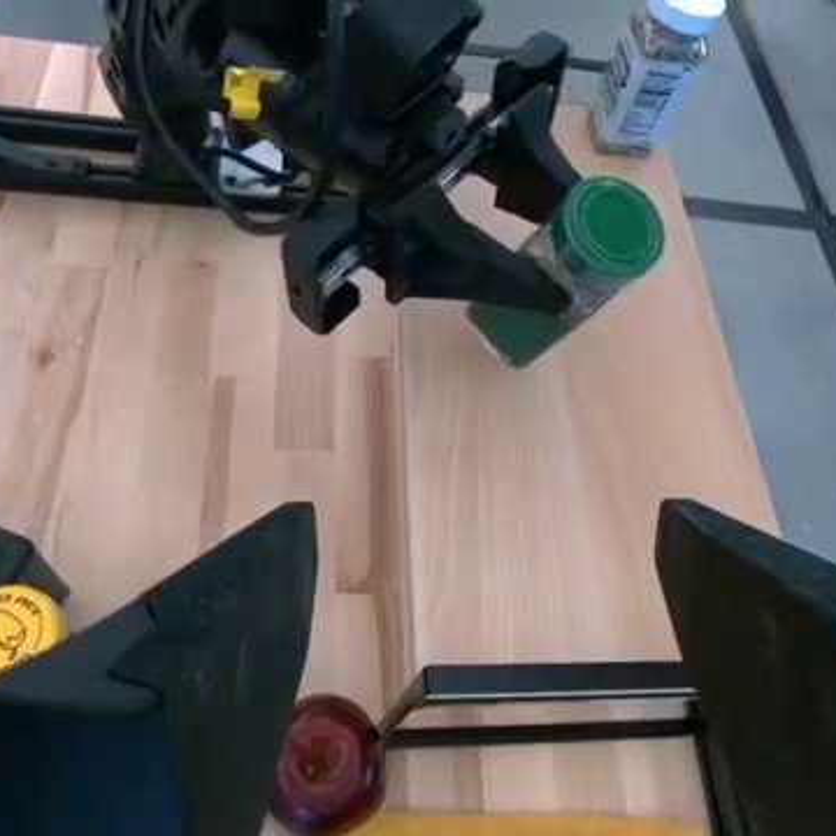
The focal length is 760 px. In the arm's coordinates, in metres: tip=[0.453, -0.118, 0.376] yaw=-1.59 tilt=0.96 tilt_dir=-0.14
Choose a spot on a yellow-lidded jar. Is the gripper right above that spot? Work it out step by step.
Yellow-lidded jar: pixel (8, 628)
Going straight down, the gripper lands at: (336, 806)
Error right in the image ≈ -0.156 m
Error up in the image ≈ 0.064 m
Image right, in the arm's axes = (cos(yaw), sin(yaw)) = (cos(-1.59), sin(-1.59)) = (-0.019, -1.000)
Image up, in the arm's axes = (-sin(yaw), cos(yaw)) = (1.000, -0.019)
Move = error right × image right + error up × image up = -0.156 × (-0.019, -1.000) + 0.064 × (1.000, -0.019) = (0.067, 0.155) m
New position = tip + move = (0.453, -0.118) + (0.067, 0.155) = (0.520, 0.037) m
Length of the move = √(0.067² + 0.155²) = 0.169 m
Lined up (within 0.02 m)? 0.169 ≥ 0.02, so no
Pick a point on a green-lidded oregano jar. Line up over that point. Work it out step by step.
Green-lidded oregano jar: pixel (595, 247)
Going straight down, the gripper lands at: (336, 806)
Error right in the image ≈ 0.076 m
Error up in the image ≈ 0.177 m
Image right, in the arm's axes = (cos(yaw), sin(yaw)) = (cos(-1.59), sin(-1.59)) = (-0.019, -1.000)
Image up, in the arm's axes = (-sin(yaw), cos(yaw)) = (1.000, -0.019)
Move = error right × image right + error up × image up = 0.076 × (-0.019, -1.000) + 0.177 × (1.000, -0.019) = (0.176, -0.079) m
New position = tip + move = (0.453, -0.118) + (0.176, -0.079) = (0.629, -0.197) m
Length of the move = √(0.176² + (-0.079)²) = 0.193 m
Lined up before moving (within 0.02 m)? 0.193 ≥ 0.02, so no
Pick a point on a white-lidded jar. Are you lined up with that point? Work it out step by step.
White-lidded jar: pixel (662, 45)
Going straight down, the gripper lands at: (336, 806)
Error right in the image ≈ 0.157 m
Error up in the image ≈ 0.392 m
Image right, in the arm's axes = (cos(yaw), sin(yaw)) = (cos(-1.59), sin(-1.59)) = (-0.019, -1.000)
Image up, in the arm's axes = (-sin(yaw), cos(yaw)) = (1.000, -0.019)
Move = error right × image right + error up × image up = 0.157 × (-0.019, -1.000) + 0.392 × (1.000, -0.019) = (0.389, -0.164) m
New position = tip + move = (0.453, -0.118) + (0.389, -0.164) = (0.842, -0.282) m
Length of the move = √(0.389² + (-0.164)²) = 0.422 m
Lined up (within 0.02 m)? 0.422 ≥ 0.02, so no
